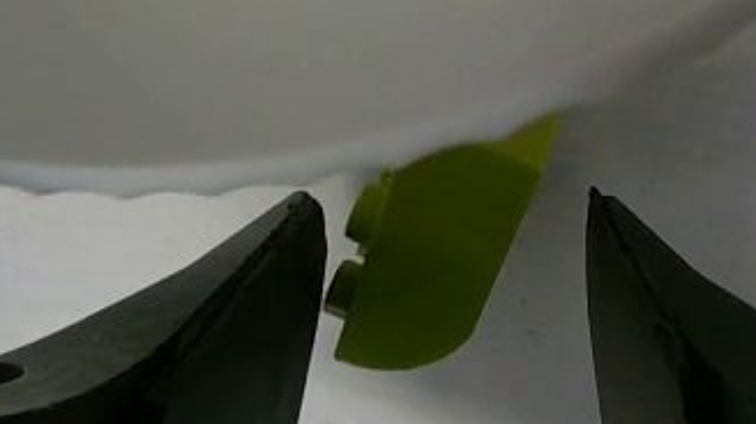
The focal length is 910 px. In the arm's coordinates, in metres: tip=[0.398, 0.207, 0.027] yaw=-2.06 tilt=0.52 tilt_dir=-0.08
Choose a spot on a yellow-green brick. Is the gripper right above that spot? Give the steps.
Yellow-green brick: pixel (429, 254)
Going straight down, the gripper lands at: (453, 217)
Gap right in the image ~ 0.001 m
Gap up in the image ~ 0.004 m
Image right, in the arm's axes = (cos(yaw), sin(yaw)) = (cos(-2.06), sin(-2.06)) = (-0.470, -0.883)
Image up, in the arm's axes = (-sin(yaw), cos(yaw)) = (0.883, -0.470)
Move = gap right * image right + gap up * image up = 0.001 * (-0.470, -0.883) + 0.004 * (0.883, -0.470) = (0.003, -0.003) m
Target = tip + move = (0.398, 0.207) + (0.003, -0.003) = (0.401, 0.204) m
Length of the move = sqrt(0.003**2 + (-0.003)**2) = 0.004 m
Lined up (within 0.02 m)? 0.004 < 0.02, so yes
